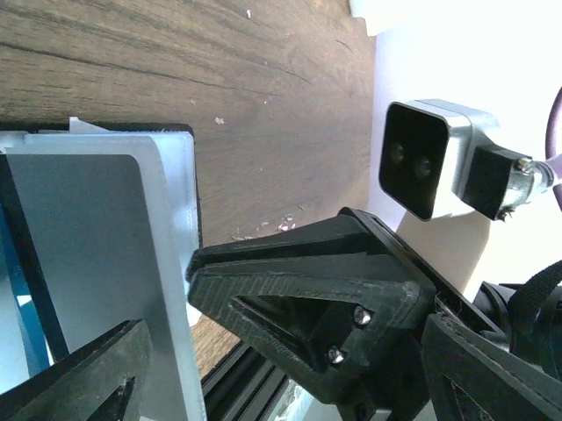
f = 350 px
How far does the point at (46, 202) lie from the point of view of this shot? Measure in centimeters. That's 10.1 cm.
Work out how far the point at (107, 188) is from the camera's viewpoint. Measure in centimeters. The point at (107, 188) sits about 9.3 cm away.
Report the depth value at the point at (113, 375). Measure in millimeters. 75 mm or so.
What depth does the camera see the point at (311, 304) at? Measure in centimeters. I'd say 15.4 cm.
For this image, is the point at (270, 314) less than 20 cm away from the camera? yes
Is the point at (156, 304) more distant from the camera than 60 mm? yes
